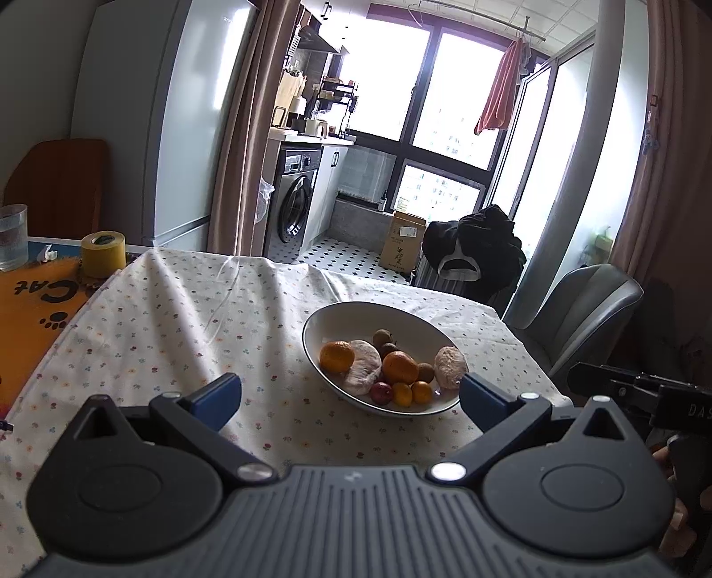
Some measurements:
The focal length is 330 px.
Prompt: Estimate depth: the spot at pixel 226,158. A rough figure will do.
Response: 4 ft

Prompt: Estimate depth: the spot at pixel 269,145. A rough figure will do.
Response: 5 ft

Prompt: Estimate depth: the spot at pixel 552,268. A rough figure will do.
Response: 4 ft

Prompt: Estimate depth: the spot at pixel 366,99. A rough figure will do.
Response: 9 ft

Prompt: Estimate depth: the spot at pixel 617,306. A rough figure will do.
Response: 3 ft

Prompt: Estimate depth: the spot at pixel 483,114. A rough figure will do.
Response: 6 ft

